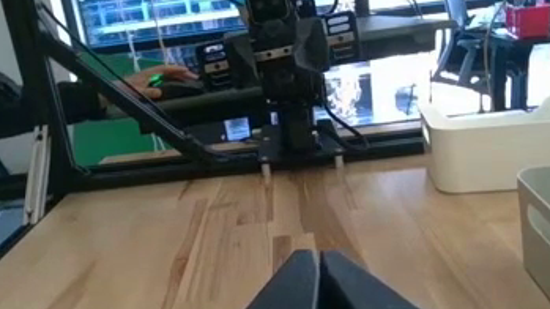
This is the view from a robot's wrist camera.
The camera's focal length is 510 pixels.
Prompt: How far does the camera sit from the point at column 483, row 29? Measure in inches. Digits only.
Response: 112.6

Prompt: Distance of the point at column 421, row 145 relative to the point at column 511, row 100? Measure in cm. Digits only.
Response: 242.9

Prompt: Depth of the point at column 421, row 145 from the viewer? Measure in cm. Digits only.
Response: 76.8

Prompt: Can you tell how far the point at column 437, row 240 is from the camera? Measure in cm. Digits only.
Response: 50.4

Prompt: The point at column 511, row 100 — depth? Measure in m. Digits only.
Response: 2.903

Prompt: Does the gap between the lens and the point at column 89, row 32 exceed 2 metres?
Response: yes

